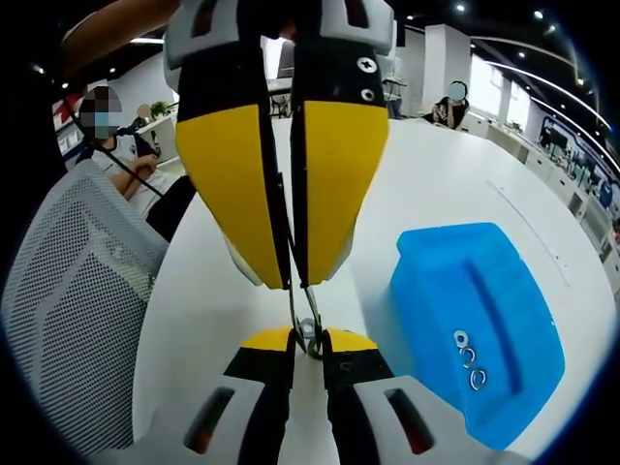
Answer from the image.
Pixel column 418, row 184 sits 0.282 meters from the camera.
Between pixel column 415, row 100 and pixel column 435, row 289, the one closer to the camera is pixel column 435, row 289.
The range from the camera to pixel column 229, row 289 is 0.164 meters.
Going straight from pixel column 418, row 184 to pixel column 229, row 289 covers 0.294 meters.
Between pixel column 365, row 165 and pixel column 435, row 289, the distance is 0.157 meters.
The range from the camera to pixel column 180, row 298 is 0.154 meters.
